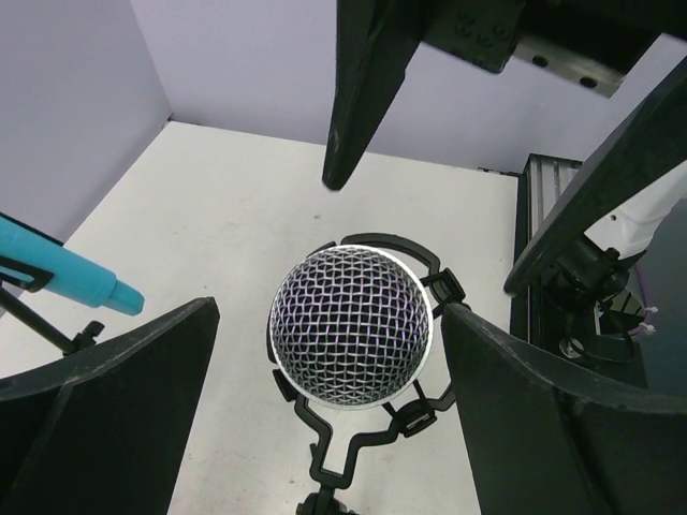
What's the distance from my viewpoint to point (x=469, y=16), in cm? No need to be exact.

~15 centimeters

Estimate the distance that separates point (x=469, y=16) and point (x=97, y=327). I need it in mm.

~427 millimeters

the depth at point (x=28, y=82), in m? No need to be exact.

~0.58 meters

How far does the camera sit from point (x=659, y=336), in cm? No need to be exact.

~56 centimeters

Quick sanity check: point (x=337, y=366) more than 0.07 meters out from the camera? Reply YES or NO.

YES

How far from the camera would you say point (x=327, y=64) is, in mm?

~732 millimeters

